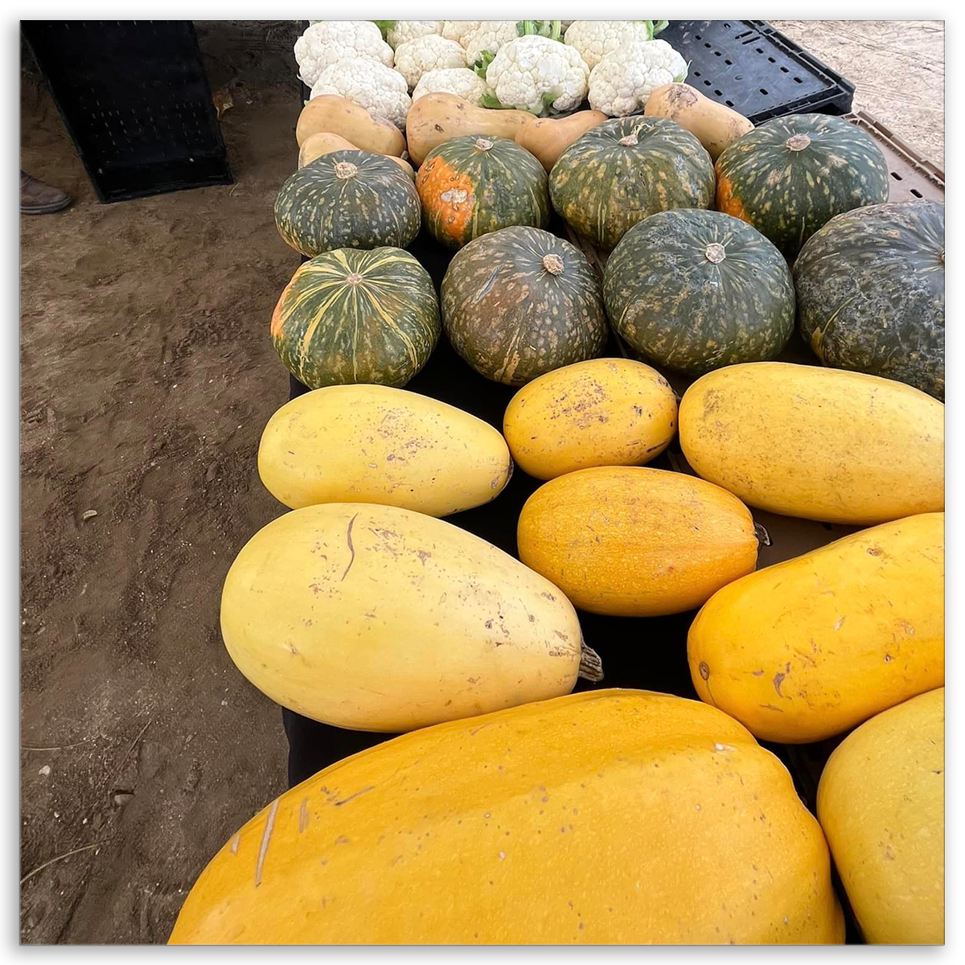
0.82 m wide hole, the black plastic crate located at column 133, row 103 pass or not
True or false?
true

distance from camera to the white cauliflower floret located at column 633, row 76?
114.3 cm

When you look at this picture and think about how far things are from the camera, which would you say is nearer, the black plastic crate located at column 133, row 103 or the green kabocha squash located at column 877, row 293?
the green kabocha squash

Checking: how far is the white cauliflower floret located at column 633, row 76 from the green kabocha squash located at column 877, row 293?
61.2 cm

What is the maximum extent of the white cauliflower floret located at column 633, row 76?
15.0 cm

